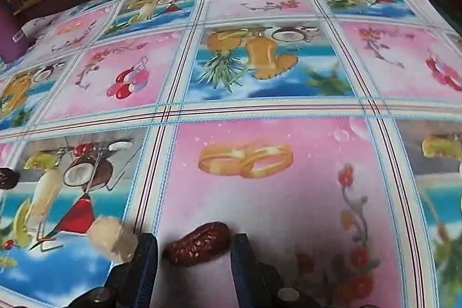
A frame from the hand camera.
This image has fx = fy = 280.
- real distance the darker date at pixel <1, 176> to the reddish-brown date at pixel <199, 250>: 17 centimeters.
- farther one between the darker date at pixel <1, 176> and the reddish-brown date at pixel <199, 250>: The darker date.
